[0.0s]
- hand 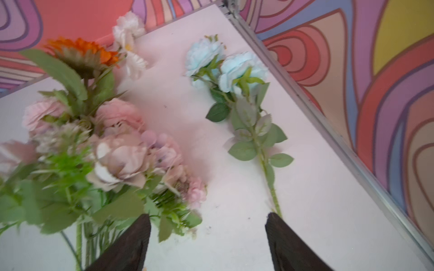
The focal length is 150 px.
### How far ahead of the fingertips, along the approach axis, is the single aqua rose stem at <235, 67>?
8 inches.

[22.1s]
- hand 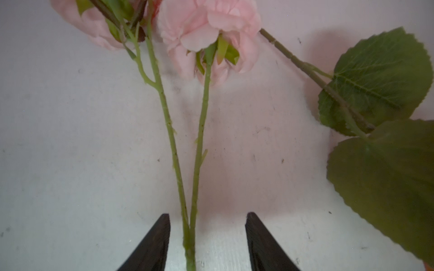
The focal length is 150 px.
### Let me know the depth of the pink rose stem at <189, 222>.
5 inches.

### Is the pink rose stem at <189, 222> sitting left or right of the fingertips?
Left.

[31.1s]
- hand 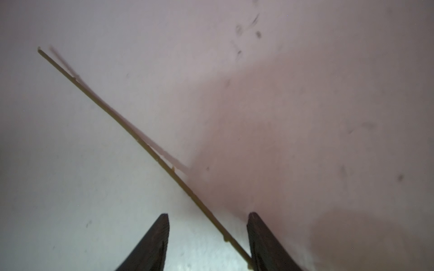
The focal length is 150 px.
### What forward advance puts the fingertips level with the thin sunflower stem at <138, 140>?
2 inches.

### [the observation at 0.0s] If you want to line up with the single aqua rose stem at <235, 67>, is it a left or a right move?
Right.

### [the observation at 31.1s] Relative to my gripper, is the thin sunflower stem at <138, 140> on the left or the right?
Left.

